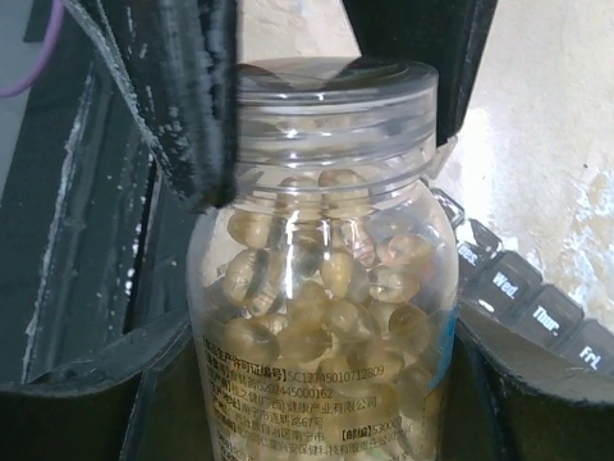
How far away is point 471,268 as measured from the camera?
0.938ft

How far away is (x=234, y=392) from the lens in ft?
0.291

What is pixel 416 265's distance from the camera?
3.29 inches

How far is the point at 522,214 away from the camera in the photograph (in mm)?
311

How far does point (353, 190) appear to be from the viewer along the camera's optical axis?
80 millimetres

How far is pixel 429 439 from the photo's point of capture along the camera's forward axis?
99mm

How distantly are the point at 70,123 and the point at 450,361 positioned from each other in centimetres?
36.5

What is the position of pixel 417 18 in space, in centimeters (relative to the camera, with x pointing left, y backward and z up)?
(-1.9, -8.6, 3.7)

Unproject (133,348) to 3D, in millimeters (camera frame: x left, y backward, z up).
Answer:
(30, -90, -21)

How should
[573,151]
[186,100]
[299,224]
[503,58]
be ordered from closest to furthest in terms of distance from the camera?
[186,100], [299,224], [573,151], [503,58]

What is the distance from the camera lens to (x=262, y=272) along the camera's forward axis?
0.271 feet

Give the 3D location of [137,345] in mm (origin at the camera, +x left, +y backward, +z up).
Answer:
(30, -92, -21)

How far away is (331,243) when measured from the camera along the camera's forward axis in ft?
0.266

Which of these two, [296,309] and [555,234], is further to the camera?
[555,234]

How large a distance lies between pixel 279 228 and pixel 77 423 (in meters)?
0.040

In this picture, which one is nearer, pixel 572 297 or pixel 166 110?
pixel 166 110

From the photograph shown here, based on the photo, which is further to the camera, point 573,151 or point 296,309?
point 573,151

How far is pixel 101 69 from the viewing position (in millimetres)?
393

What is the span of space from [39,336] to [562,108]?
1.245 feet

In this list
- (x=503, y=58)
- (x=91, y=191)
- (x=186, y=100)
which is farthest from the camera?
(x=91, y=191)

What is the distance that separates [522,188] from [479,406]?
0.264 meters
